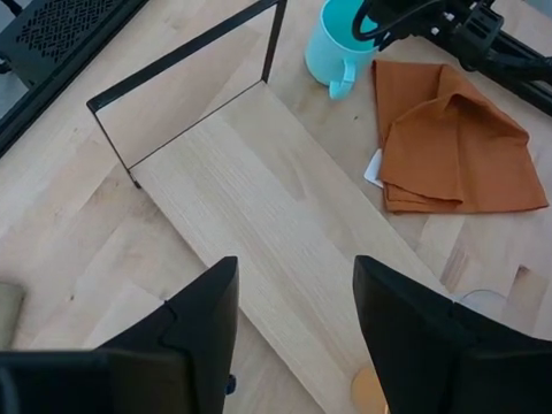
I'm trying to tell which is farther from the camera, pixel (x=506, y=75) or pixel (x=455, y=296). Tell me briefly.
Pixel (x=506, y=75).

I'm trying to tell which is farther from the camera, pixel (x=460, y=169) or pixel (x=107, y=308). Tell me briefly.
Pixel (x=460, y=169).

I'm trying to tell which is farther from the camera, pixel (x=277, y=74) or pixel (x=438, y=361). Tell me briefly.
Pixel (x=277, y=74).

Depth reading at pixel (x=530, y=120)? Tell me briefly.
583 millimeters or so.

